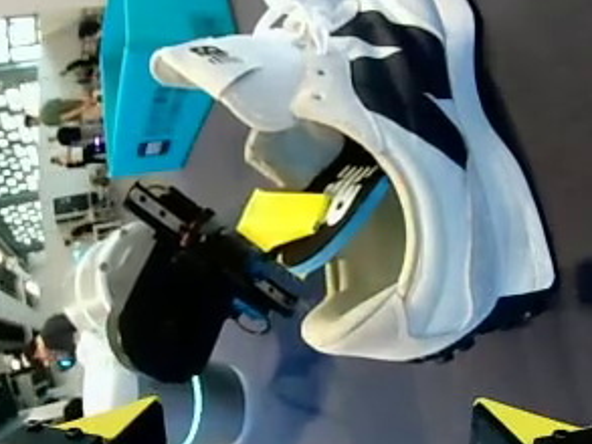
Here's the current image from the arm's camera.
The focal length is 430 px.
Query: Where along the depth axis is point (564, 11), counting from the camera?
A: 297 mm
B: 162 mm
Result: B
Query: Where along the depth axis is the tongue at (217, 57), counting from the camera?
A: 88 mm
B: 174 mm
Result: B
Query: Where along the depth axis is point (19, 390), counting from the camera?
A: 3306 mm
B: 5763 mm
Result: B
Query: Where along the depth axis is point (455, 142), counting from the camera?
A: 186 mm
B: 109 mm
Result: A
